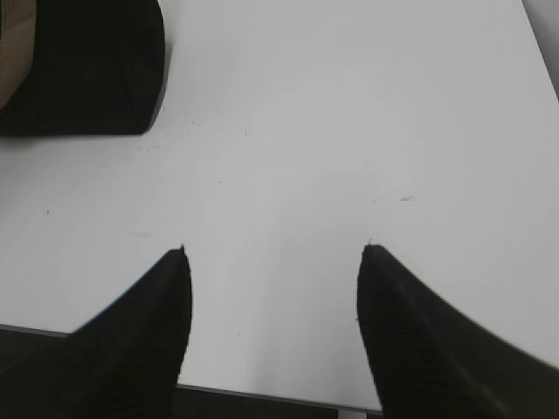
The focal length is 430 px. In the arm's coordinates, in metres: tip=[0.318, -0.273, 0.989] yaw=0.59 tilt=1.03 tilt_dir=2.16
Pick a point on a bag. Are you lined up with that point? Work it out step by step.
Bag: at (88, 71)
Going straight down, the gripper lands at: (270, 408)
Gap right in the image ≈ -0.155 m
Gap up in the image ≈ 0.249 m
Image right, in the arm's axes = (cos(yaw), sin(yaw)) = (cos(0.59), sin(0.59)) = (0.831, 0.556)
Image up, in the arm's axes = (-sin(yaw), cos(yaw)) = (-0.556, 0.831)
Move = gap right × image right + gap up × image up = -0.155 × (0.831, 0.556) + 0.249 × (-0.556, 0.831) = (-0.267, 0.121) m
Goal = tip + move = (0.318, -0.273) + (-0.267, 0.121) = (0.051, -0.152) m
Length of the move = √((-0.267)² + 0.121²) = 0.293 m
Lined up (within 0.02 m)? 0.293 ≥ 0.02, so no
